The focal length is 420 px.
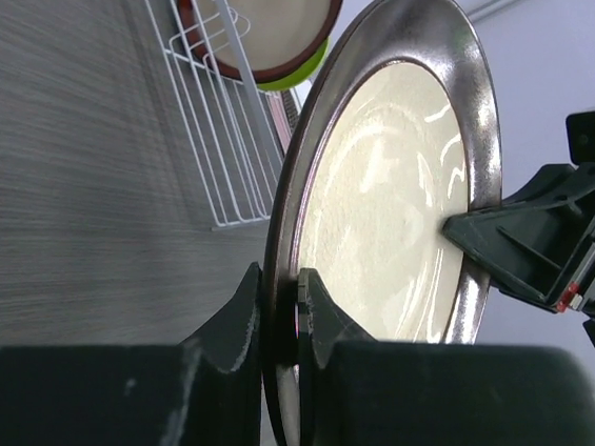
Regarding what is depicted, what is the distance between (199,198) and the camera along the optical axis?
0.435 m

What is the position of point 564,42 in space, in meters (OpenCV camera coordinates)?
(0.508, -0.343, 0.784)

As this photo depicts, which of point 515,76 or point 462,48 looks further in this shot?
point 515,76

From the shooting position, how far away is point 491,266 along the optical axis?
9.96 inches

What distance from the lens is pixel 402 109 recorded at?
0.196 m

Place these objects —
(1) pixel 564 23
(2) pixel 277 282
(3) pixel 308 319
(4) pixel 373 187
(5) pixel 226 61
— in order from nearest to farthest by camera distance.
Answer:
(3) pixel 308 319, (2) pixel 277 282, (4) pixel 373 187, (5) pixel 226 61, (1) pixel 564 23

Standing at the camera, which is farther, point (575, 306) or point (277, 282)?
point (575, 306)

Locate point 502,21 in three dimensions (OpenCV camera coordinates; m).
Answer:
(0.418, -0.410, 0.838)

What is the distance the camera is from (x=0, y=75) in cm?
27.7

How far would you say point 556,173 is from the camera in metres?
0.292

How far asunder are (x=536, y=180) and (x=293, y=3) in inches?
13.26

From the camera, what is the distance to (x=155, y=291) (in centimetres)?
33.9

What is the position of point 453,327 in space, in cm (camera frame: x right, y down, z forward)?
(9.9, 6.7, 26.4)

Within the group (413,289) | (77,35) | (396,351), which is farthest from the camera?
(77,35)

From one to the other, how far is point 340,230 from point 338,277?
0.063 ft

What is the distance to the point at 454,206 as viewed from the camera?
0.254 metres

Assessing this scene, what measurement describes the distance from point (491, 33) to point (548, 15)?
0.101m

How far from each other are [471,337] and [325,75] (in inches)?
8.72

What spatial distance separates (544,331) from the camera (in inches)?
29.42

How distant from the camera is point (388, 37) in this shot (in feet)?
0.527

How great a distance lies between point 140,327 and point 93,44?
254 millimetres

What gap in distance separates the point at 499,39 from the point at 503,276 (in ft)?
2.509

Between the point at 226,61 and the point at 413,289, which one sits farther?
the point at 226,61
